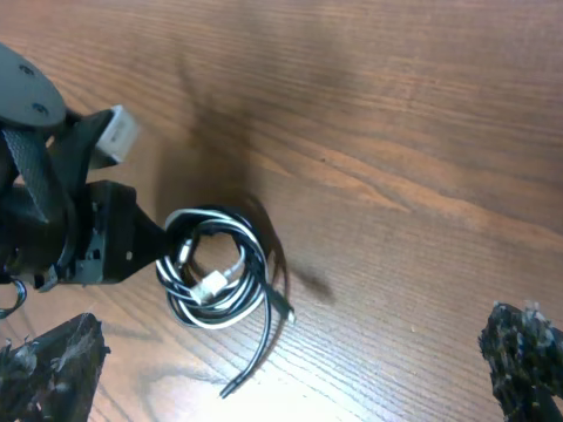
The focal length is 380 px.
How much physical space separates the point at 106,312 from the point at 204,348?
120 millimetres

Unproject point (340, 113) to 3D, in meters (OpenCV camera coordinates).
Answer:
(0.052, -0.086, 0.332)

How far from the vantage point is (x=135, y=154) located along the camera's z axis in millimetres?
413

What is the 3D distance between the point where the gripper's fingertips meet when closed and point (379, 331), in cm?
20.6

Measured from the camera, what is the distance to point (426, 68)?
1.024ft

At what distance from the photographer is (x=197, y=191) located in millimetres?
371

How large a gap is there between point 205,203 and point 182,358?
141mm

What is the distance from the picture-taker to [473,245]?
0.885 ft

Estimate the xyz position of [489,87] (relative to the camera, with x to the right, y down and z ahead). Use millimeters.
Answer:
(160, -95, 290)

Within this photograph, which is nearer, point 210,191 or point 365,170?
point 365,170

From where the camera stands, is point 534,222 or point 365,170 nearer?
point 534,222

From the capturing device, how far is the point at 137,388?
346mm

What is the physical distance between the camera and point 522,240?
0.849ft

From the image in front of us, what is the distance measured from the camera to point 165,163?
15.50 inches

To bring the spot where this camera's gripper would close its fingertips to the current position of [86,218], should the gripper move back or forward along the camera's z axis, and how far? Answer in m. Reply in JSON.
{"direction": "forward", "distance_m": 0.150}

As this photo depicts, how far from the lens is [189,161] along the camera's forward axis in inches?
15.09

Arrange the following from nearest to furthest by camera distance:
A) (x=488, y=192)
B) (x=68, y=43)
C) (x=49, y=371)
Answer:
(x=49, y=371) < (x=488, y=192) < (x=68, y=43)

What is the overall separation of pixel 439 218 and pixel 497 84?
113mm

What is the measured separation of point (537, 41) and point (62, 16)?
57.4 centimetres

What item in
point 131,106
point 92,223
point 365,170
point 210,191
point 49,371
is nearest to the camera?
point 49,371

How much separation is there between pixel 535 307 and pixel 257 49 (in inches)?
12.85

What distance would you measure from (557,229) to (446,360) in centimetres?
11.6

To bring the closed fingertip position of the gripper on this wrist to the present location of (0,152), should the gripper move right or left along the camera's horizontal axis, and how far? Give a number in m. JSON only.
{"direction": "left", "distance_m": 0.125}

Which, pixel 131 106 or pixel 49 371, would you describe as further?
pixel 131 106

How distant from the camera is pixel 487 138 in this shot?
28.2cm

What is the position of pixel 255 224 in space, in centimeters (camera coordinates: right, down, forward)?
(-2.3, 1.2, 33.8)

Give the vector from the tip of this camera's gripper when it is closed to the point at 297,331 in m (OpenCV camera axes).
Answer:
(0.012, 0.061, 0.209)
